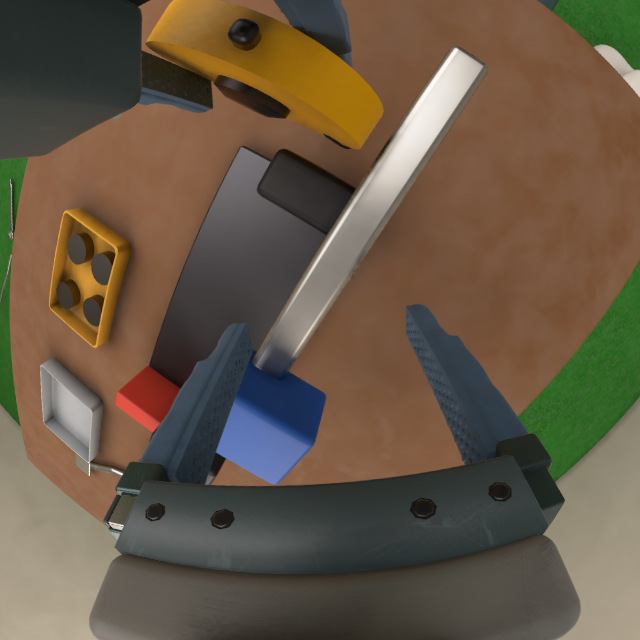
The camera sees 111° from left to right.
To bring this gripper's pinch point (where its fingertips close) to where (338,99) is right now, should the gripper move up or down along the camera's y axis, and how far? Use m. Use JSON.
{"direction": "up", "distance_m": 0.073}

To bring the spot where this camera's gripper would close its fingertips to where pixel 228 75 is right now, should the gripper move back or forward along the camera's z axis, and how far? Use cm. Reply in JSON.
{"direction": "back", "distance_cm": 7.3}

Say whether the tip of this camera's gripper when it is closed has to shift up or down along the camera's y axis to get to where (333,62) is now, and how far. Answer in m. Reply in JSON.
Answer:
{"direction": "up", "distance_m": 0.080}

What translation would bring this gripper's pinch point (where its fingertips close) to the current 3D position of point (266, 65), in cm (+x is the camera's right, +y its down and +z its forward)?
(-1.9, -7.5, -9.6)

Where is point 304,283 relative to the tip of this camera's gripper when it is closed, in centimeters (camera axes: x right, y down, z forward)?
(-1.2, -2.3, 0.0)

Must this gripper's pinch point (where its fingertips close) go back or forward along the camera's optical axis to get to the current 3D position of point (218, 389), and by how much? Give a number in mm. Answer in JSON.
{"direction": "back", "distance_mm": 52}

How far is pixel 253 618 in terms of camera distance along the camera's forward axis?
0.110 ft

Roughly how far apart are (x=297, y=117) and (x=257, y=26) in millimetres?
76

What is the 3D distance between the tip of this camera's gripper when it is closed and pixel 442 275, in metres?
0.148

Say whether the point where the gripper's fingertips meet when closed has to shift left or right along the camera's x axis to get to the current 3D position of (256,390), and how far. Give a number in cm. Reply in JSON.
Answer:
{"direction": "left", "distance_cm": 3.8}

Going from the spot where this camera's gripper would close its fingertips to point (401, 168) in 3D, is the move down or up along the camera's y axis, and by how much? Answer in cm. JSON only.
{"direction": "up", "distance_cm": 7.5}

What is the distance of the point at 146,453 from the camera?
83 millimetres

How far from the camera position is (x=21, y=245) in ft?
1.095

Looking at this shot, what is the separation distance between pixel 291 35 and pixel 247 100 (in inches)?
1.69

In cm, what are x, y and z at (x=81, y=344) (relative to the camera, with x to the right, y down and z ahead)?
(-32.8, 3.4, 37.1)

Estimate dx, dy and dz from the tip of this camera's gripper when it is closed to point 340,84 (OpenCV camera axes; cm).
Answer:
(0.2, -7.6, -8.5)

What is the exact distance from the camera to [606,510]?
0.894 meters

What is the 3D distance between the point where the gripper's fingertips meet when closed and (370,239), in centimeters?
5.0

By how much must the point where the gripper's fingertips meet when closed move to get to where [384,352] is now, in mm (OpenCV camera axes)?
(56, 26, 135)

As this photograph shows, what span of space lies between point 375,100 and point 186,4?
0.073m
